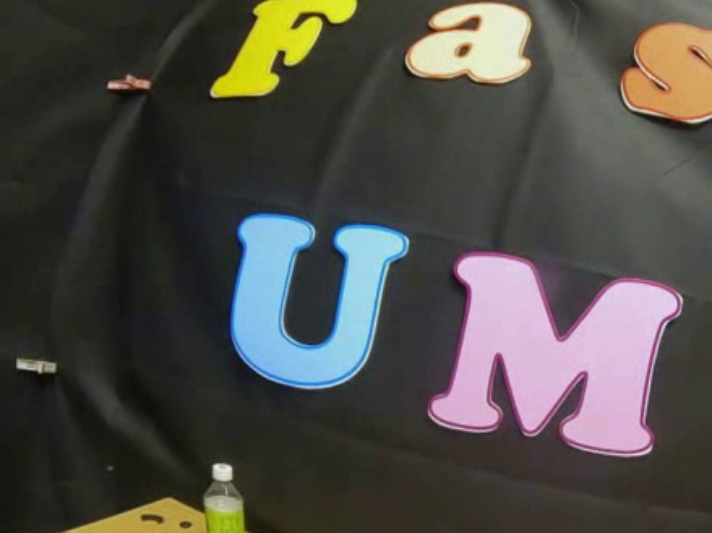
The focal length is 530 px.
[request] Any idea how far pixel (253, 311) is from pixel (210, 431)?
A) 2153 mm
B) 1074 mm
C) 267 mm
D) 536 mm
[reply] C
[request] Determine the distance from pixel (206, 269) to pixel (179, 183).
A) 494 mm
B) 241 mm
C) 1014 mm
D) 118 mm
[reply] B
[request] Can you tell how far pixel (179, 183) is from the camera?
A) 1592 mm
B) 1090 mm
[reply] B
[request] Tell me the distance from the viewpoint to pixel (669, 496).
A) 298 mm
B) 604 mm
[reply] B
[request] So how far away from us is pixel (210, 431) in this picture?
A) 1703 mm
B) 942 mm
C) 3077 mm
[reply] B
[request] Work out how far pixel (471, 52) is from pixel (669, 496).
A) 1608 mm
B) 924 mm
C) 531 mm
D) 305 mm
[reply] B
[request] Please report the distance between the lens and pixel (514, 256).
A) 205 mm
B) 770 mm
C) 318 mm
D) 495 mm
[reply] B
